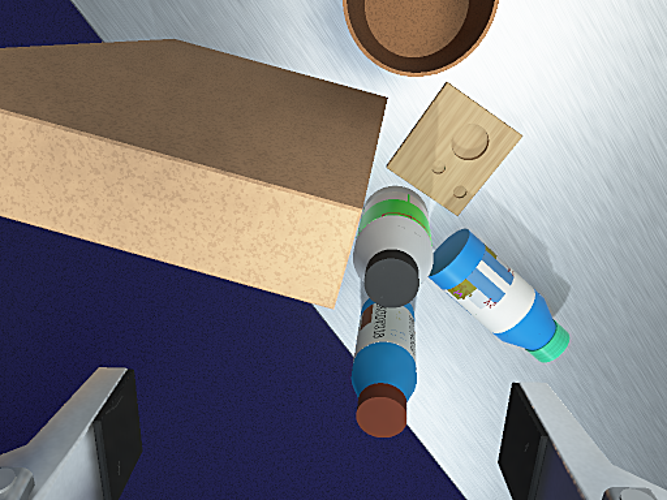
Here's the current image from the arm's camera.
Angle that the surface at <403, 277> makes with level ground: 0°
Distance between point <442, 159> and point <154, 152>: 25 cm
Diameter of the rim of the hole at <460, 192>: 1 cm
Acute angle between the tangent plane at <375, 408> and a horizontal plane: 0°
